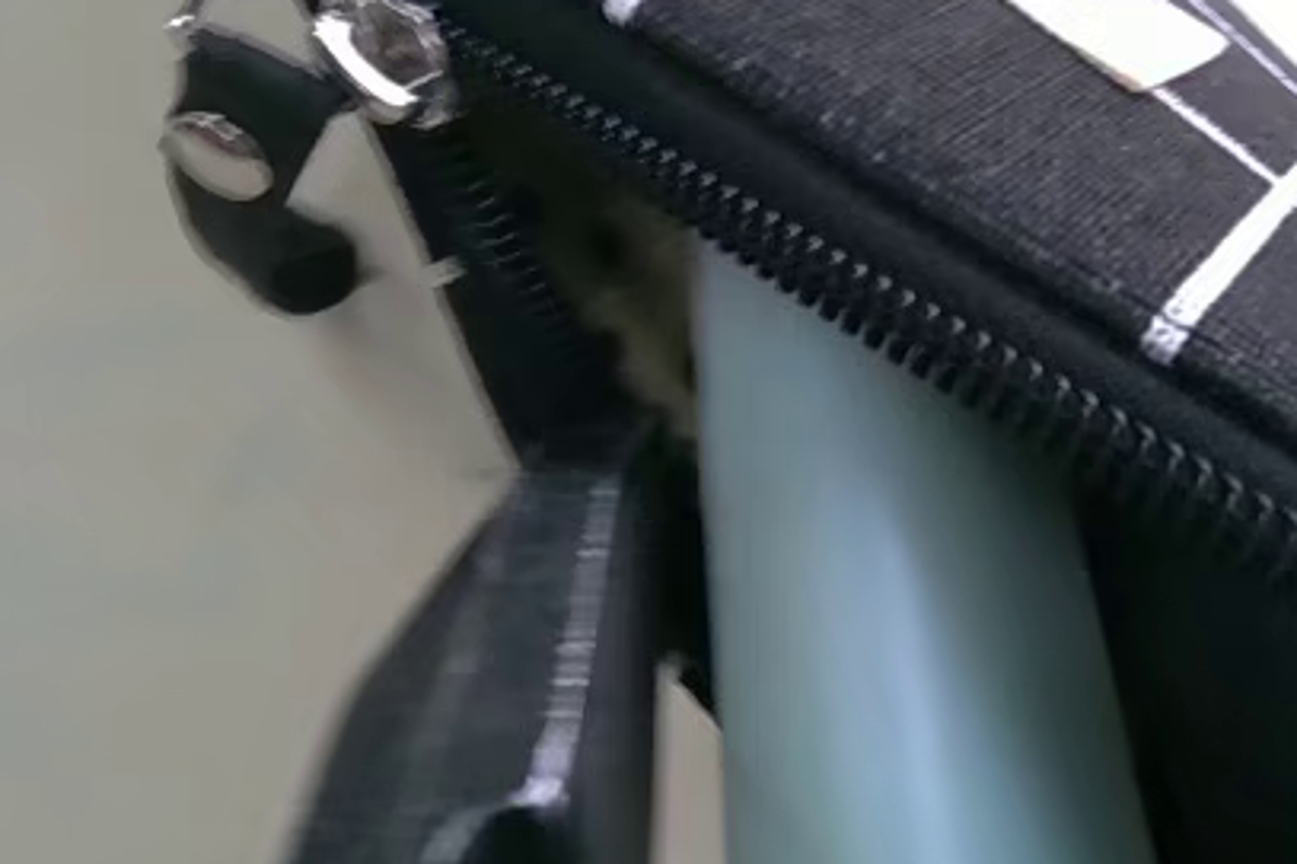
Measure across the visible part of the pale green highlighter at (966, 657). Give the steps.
True size ≈ 2.3 cm
Opposite edges: (716, 674), (1104, 649)
Size in pixels = sqrt((1104 - 716)^2 + (674 - 649)^2) = 389 px
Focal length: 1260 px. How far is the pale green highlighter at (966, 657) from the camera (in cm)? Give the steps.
Distance = focal length * true size / size in pixels = 1260 * 2.3 / 389 = 7.4 cm
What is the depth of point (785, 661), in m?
0.073
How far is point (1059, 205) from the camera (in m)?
0.070
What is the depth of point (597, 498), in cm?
7.6
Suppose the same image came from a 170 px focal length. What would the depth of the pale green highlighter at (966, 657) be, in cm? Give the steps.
Distance = focal length * true size / size in pixels = 170 * 2.3 / 389 = 1.0 cm
